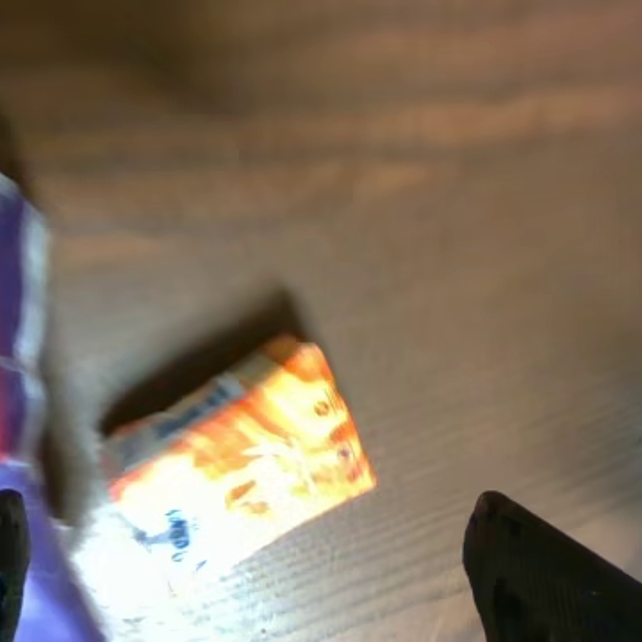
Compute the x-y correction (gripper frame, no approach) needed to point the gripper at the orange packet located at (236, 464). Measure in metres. The in-plane displacement from the gripper axis to the orange packet located at (236, 464) amounts to 0.001 m left and 0.037 m down.
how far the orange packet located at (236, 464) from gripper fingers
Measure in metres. The distance from the fingertips to the orange packet located at (236, 464) is 0.070 m.
